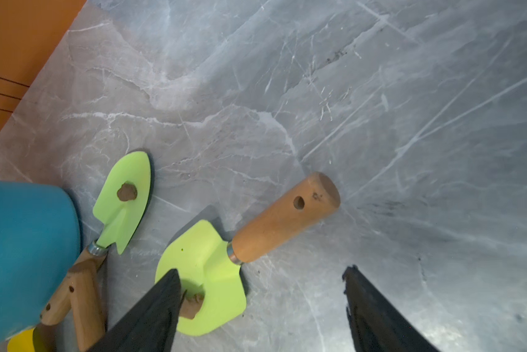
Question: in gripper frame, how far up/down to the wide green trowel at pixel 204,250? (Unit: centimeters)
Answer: 5 down

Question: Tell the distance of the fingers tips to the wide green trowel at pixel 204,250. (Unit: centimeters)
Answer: 10

